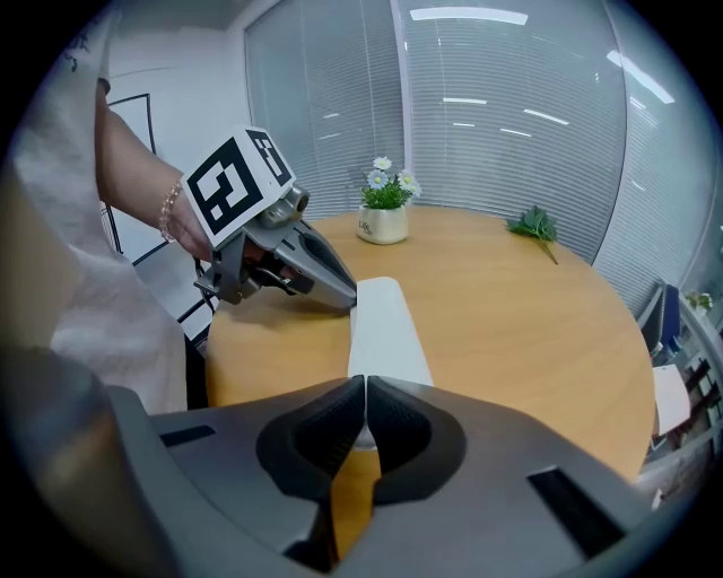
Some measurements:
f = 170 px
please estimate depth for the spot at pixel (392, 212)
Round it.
0.35 m.
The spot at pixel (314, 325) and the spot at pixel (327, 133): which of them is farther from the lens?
The spot at pixel (327, 133).
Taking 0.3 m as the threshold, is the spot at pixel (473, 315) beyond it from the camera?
No.
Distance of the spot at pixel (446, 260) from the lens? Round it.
0.31 m.
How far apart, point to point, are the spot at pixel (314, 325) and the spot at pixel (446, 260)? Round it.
0.27 m.
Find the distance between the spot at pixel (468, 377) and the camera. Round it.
0.14 m.
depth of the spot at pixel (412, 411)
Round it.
0.06 m.
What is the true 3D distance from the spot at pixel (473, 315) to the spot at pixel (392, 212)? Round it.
0.26 m.
